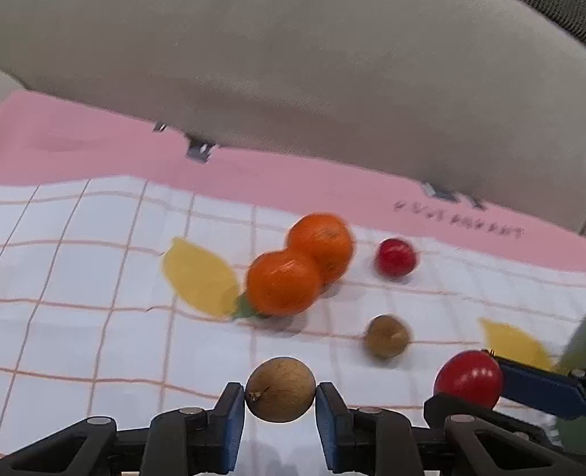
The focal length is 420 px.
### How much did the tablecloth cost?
Can't tell from the photo.

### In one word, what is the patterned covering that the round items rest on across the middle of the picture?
Tablecloth

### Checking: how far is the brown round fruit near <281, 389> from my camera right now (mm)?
140mm

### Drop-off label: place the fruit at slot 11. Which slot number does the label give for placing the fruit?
The label says slot 11.

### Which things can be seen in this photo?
There are orange, red and brown round fruits or tomatoes, a patterned cloth with a pink border, and black gripper fingers.

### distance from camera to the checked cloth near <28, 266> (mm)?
238mm

